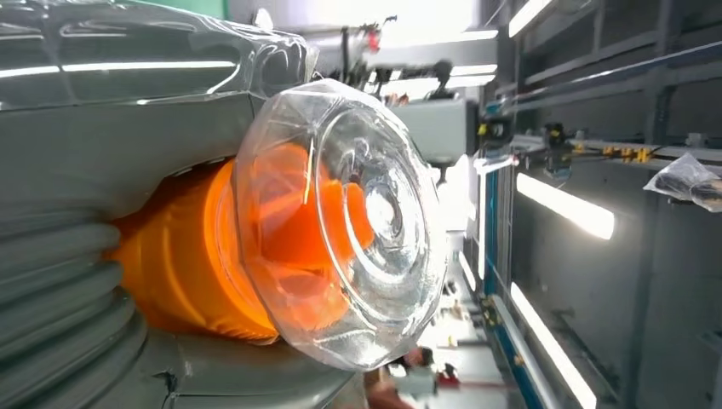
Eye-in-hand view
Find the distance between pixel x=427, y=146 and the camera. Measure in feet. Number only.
4.2

